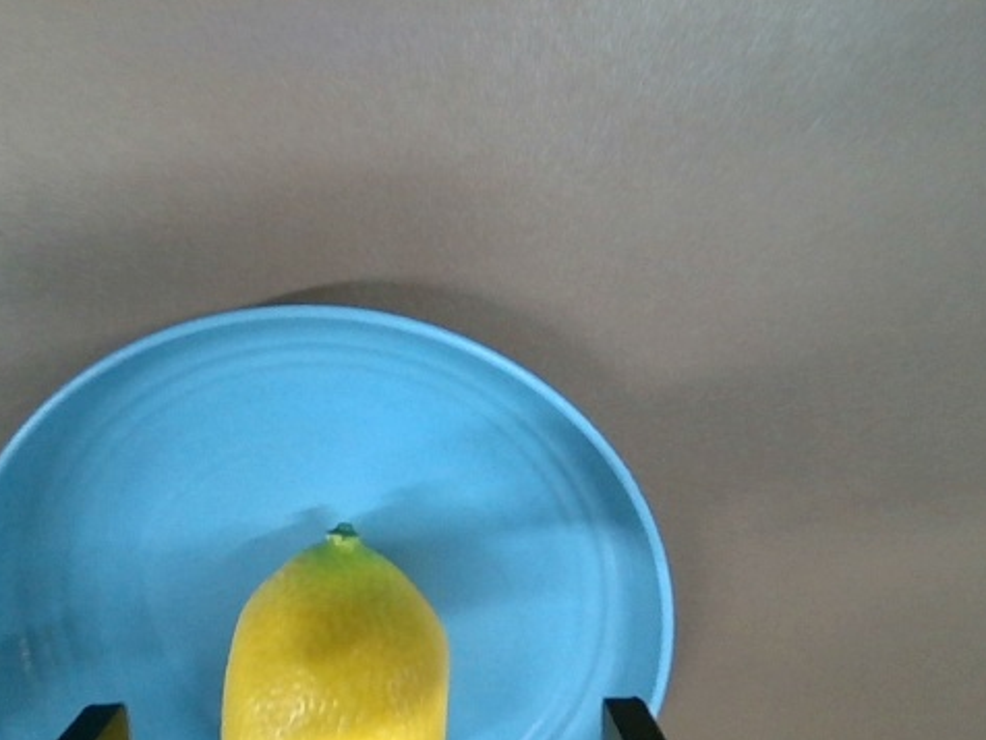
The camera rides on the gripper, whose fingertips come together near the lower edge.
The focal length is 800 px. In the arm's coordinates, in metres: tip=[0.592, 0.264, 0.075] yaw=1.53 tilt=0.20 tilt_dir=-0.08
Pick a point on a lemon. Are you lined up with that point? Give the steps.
Lemon: pixel (336, 687)
Going straight down, the gripper lands at: (376, 627)
Offset right in the picture: about -0.009 m
Offset up in the picture: about -0.008 m
Picture right, in the arm's axes = (cos(yaw), sin(yaw)) = (cos(1.53), sin(1.53)) = (0.041, 0.999)
Picture up, in the arm's axes = (-sin(yaw), cos(yaw)) = (-0.999, 0.041)
Move = offset right * picture right + offset up * picture up = -0.009 * (0.041, 0.999) + (-0.008) * (-0.999, 0.041) = (0.008, -0.009) m
New position = tip + move = (0.592, 0.264) + (0.008, -0.009) = (0.600, 0.255) m
Length of the move = sqrt(0.008^2 + (-0.009)^2) = 0.012 m
Lined up (within 0.02 m)? 0.012 < 0.02, so yes
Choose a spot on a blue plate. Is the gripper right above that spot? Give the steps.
Blue plate: pixel (206, 452)
Going straight down, the gripper lands at: (376, 627)
Offset right in the picture: about -0.048 m
Offset up in the picture: about 0.031 m
Picture right, in the arm's axes = (cos(yaw), sin(yaw)) = (cos(1.53), sin(1.53)) = (0.041, 0.999)
Picture up, in the arm's axes = (-sin(yaw), cos(yaw)) = (-0.999, 0.041)
Move = offset right * picture right + offset up * picture up = -0.048 * (0.041, 0.999) + 0.031 * (-0.999, 0.041) = (-0.033, -0.047) m
New position = tip + move = (0.592, 0.264) + (-0.033, -0.047) = (0.559, 0.217) m
Length of the move = sqrt((-0.033)^2 + (-0.047)^2) = 0.057 m
Lined up (within 0.02 m)? 0.057 >= 0.02, so no
